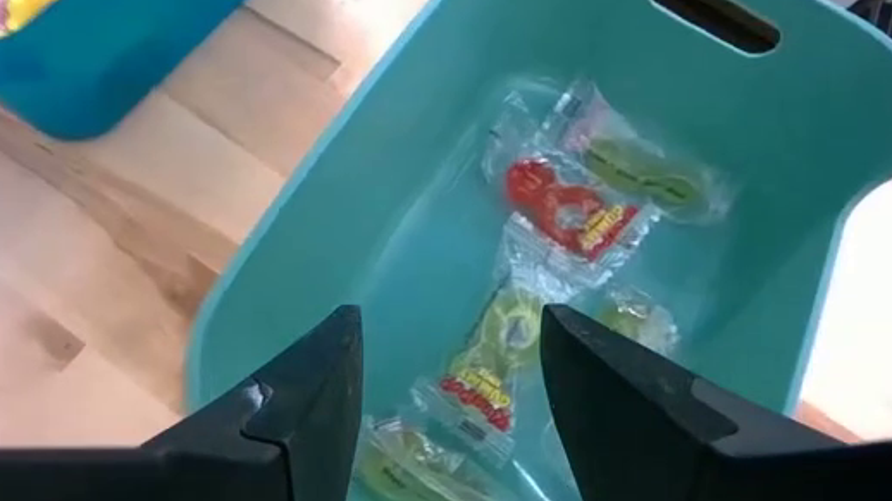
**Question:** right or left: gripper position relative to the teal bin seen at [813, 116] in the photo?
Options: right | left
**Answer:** left

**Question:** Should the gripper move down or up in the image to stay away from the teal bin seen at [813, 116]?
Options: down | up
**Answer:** down

